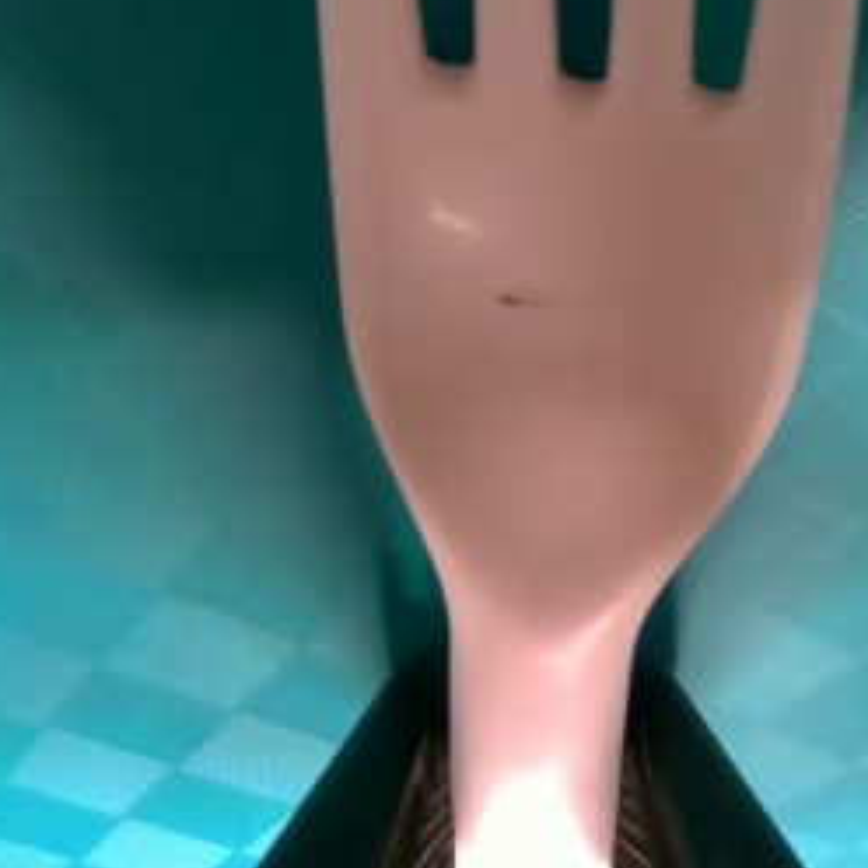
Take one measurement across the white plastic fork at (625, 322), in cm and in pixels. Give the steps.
Actual size ≈ 2.7 cm
Edge pixels: (344, 322), (806, 322)
Apparent size = 806 − 344 = 462 px
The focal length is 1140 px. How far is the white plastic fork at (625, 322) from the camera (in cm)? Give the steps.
Distance = focal length × actual size ÷ apparent size = 1140 × 2.7 ÷ 462 = 6.7 cm
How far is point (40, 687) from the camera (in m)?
0.10
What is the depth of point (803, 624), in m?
0.09
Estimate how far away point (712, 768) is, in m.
0.07
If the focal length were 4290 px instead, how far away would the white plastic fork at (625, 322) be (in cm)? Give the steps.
Distance = focal length × actual size ÷ apparent size = 4290 × 2.7 ÷ 462 = 25.1 cm
